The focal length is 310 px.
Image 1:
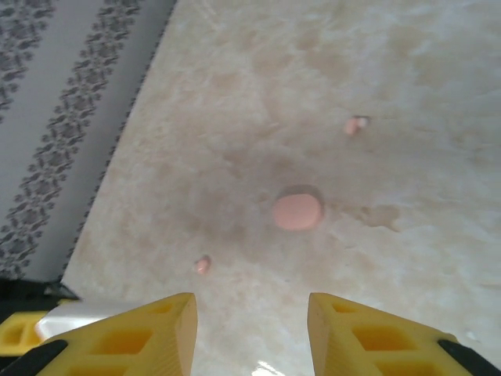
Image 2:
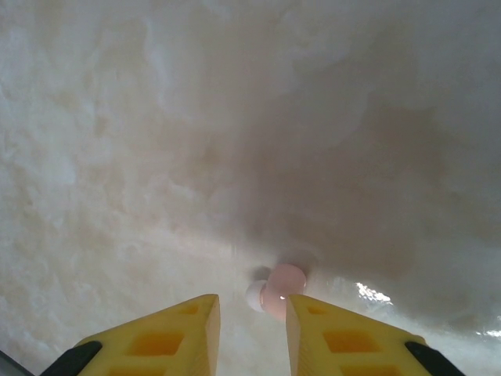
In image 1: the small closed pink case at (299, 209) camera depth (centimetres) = 35.4
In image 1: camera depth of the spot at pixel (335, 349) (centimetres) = 6.6
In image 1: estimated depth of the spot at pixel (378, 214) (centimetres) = 33.1
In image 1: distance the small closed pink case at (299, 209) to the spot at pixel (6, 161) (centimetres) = 52.6
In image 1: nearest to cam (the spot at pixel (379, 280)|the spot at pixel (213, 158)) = spot at pixel (379, 280)
